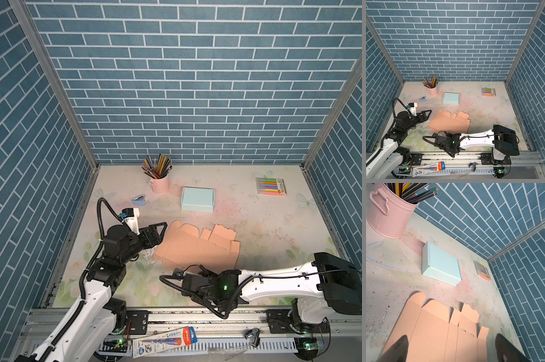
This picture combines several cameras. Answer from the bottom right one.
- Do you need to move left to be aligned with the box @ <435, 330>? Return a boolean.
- true
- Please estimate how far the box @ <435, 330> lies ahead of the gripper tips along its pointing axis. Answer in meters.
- 0.130m
